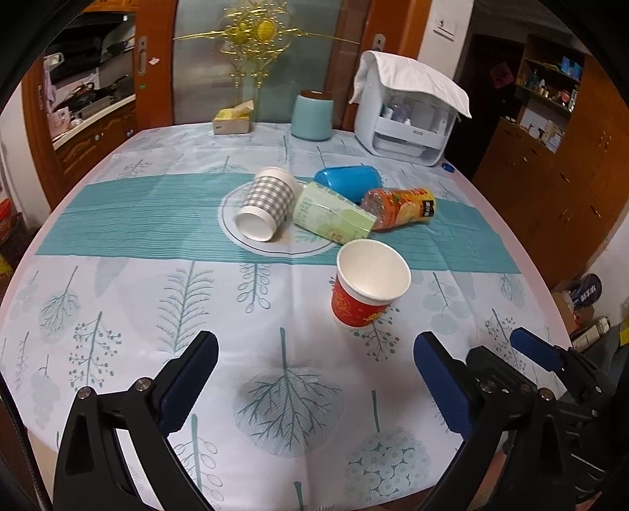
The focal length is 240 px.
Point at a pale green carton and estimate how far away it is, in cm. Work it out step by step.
Pixel: (332, 214)
Endpoints: (297, 200), (369, 234)
Size in the image = √((369 − 297)² + (234 − 200)²) = 80 px
Real size ≈ 10.1 cm
Distance = focal length × real size ÷ size in the image = 240 × 10.1 ÷ 80 = 30.3 cm
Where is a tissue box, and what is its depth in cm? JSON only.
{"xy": [232, 120], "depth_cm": 54.1}
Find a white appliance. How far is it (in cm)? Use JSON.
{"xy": [409, 122], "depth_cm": 51.7}
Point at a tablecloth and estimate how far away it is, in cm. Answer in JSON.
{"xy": [157, 307], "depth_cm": 22.8}
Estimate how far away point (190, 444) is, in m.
0.148
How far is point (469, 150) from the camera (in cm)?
174.4
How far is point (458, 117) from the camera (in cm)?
48.3
